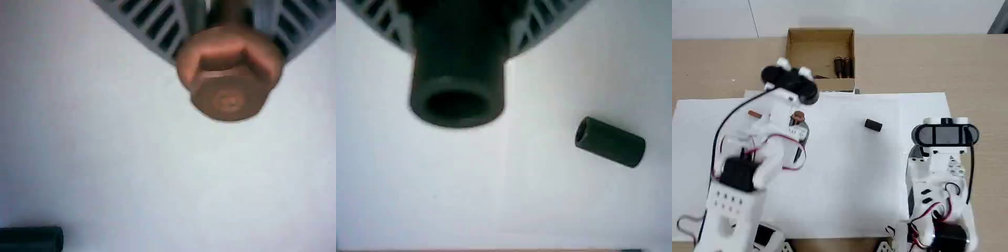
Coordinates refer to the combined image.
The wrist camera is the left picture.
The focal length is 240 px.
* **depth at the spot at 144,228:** 0.258 meters
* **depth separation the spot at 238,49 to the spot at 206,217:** 0.190 meters
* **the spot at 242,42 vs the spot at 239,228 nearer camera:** the spot at 242,42
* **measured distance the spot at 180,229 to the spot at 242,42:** 0.232 meters
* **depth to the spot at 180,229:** 0.255 meters
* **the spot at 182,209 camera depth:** 0.261 meters
